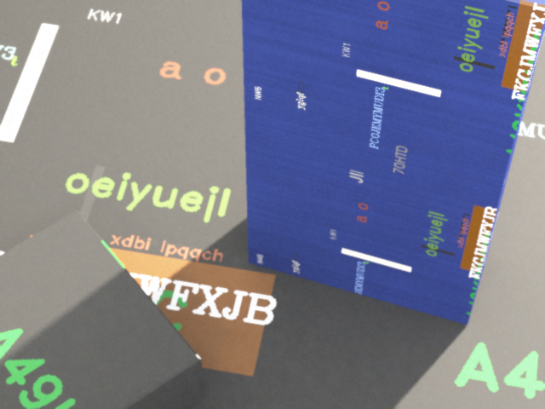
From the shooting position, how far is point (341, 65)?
0.396 meters

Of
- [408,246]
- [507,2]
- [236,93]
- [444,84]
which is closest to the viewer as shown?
[507,2]

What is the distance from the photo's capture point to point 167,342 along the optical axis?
456mm

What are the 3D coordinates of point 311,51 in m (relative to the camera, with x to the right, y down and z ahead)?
(0.012, -0.047, 0.395)

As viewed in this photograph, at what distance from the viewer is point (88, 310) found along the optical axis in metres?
0.463

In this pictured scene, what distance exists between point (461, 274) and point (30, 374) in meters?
0.159

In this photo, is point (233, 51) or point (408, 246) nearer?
point (408, 246)

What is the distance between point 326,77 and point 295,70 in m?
0.010

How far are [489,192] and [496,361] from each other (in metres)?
0.088

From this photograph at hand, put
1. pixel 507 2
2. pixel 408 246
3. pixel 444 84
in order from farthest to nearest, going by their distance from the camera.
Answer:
pixel 408 246, pixel 444 84, pixel 507 2

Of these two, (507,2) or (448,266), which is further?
(448,266)

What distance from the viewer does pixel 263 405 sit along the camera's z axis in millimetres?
472

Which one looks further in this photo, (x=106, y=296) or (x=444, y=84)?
(x=106, y=296)

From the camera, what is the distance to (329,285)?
50.1cm

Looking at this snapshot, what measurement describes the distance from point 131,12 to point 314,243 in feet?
0.555

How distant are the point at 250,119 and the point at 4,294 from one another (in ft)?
0.377

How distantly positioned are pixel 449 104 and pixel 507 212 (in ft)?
0.457

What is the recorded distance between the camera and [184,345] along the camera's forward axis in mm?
455

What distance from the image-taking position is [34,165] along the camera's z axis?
53.6cm

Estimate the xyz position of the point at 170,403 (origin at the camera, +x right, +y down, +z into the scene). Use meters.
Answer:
(-0.037, 0.072, 0.461)

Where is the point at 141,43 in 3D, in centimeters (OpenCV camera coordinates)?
(-5.9, -7.3, 57.6)

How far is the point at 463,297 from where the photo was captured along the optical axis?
477 millimetres

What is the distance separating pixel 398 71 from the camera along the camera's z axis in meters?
0.390
